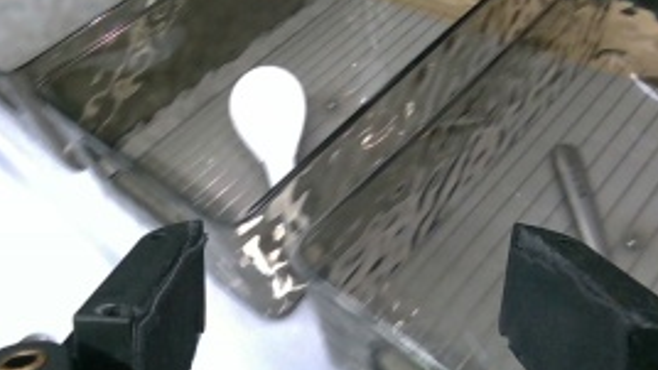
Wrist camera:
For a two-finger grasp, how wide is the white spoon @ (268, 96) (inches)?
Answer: I'd say 1.7 in.
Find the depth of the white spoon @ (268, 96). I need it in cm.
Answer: Estimated at 31.1 cm.
